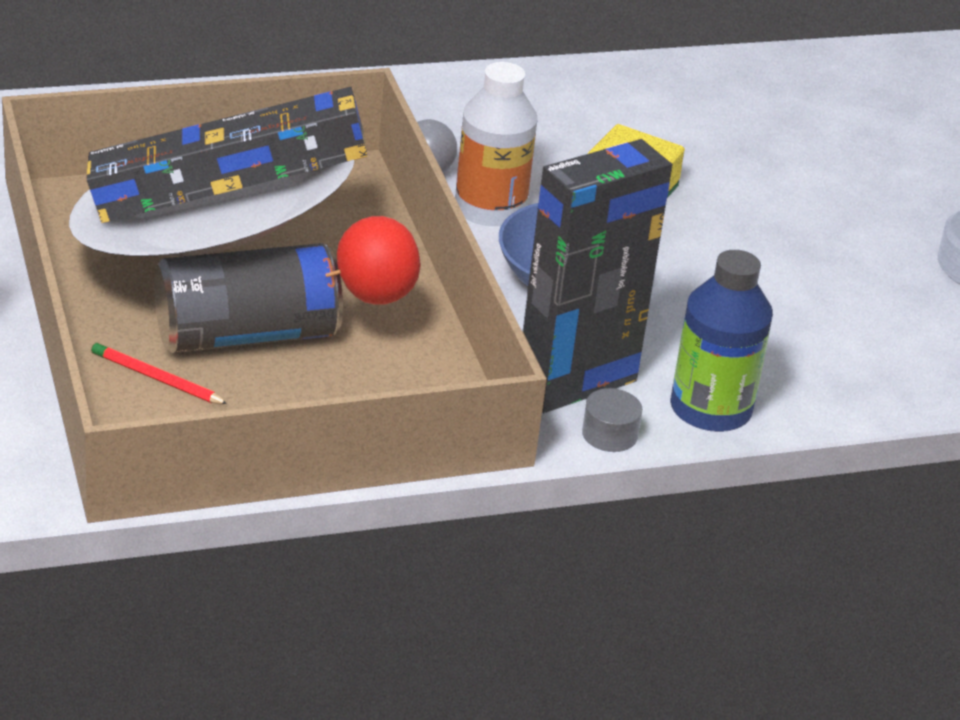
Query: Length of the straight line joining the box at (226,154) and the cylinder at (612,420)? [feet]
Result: 1.1 feet
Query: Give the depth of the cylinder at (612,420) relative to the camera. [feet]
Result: 5.0 feet
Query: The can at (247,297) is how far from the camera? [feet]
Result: 5.1 feet
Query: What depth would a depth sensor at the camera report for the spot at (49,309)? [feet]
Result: 5.0 feet
